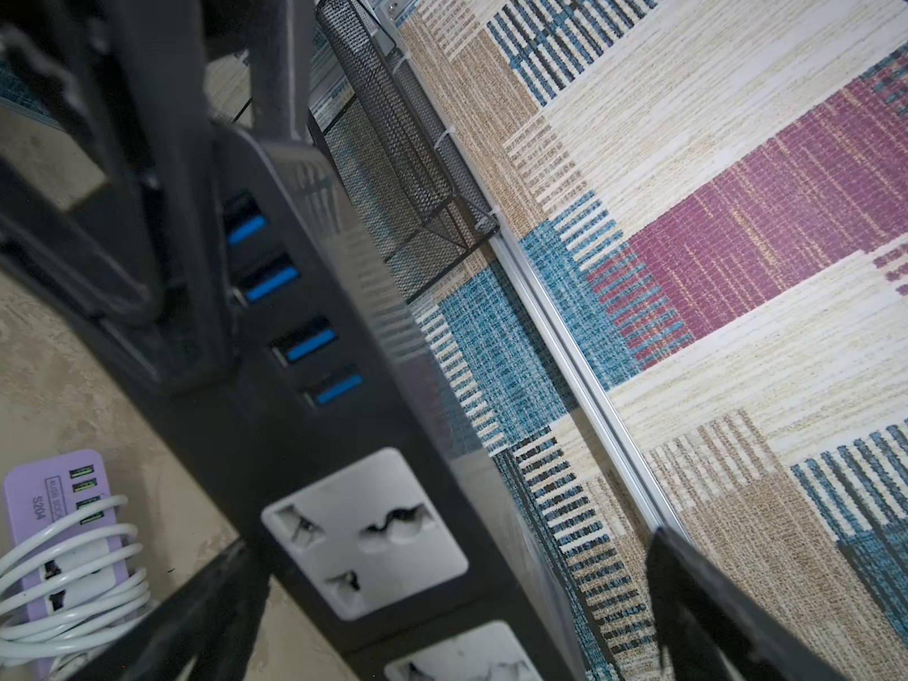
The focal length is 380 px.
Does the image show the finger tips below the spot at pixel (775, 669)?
No.
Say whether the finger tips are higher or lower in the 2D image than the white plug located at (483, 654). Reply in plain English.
The finger tips are higher in the 2D image.
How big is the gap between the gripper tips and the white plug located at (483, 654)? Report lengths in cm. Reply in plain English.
The Euclidean distance from the gripper fingertips to the white plug located at (483, 654) is 2.0 centimetres.
